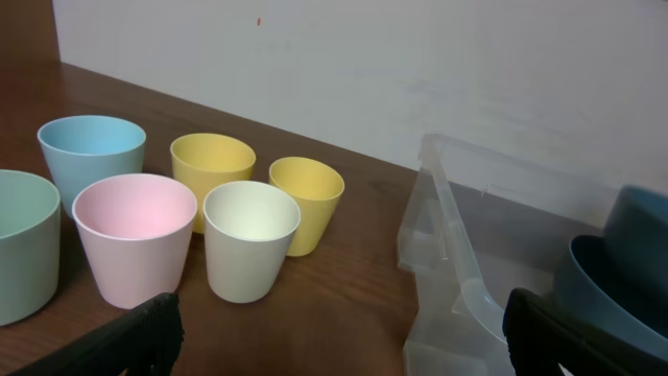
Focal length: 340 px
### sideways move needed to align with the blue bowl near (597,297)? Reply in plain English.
Measured left/right from the fingertips, the blue bowl near (597,297) sits 23.7 cm right.

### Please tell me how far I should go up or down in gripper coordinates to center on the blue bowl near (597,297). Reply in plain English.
In the tool frame, the vertical correction needed to align with the blue bowl near (597,297) is 14.9 cm down.

